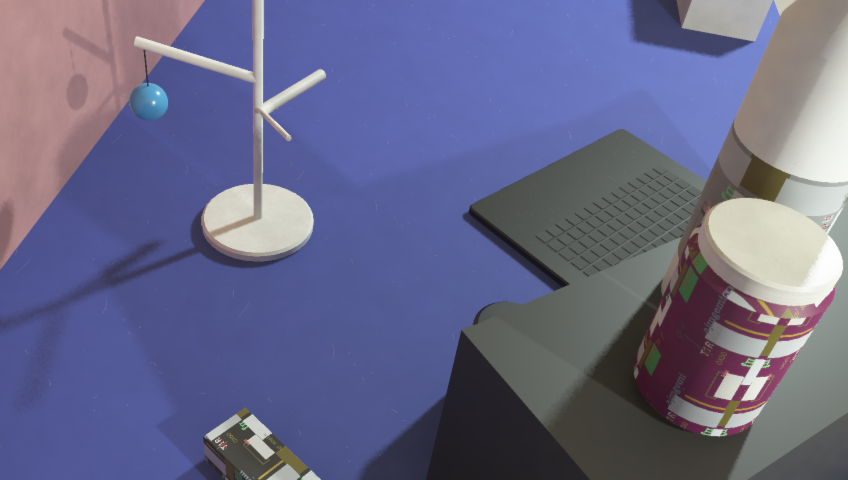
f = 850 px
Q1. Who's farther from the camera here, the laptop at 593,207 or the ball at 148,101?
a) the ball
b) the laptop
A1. b

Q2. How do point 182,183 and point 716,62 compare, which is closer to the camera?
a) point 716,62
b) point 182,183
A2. b

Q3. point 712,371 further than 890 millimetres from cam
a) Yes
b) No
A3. b

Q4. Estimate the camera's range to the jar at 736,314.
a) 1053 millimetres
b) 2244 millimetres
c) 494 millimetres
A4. c

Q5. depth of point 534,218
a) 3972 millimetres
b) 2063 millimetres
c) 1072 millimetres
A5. c

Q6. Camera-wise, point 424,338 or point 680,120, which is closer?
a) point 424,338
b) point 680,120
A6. a

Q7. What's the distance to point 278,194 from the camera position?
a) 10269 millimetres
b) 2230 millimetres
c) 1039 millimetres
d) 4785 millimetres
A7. c

